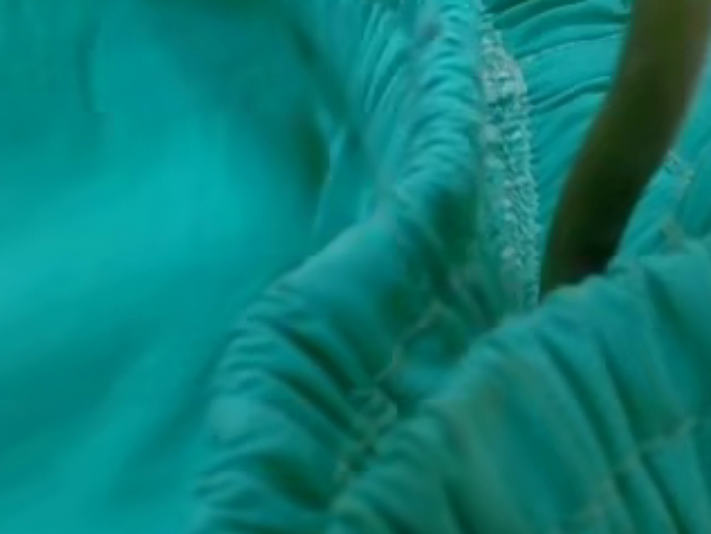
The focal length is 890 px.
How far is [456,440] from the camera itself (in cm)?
6.4

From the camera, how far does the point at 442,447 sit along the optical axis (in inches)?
2.50

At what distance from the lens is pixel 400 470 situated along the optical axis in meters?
0.06

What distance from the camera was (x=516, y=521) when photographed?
0.203ft
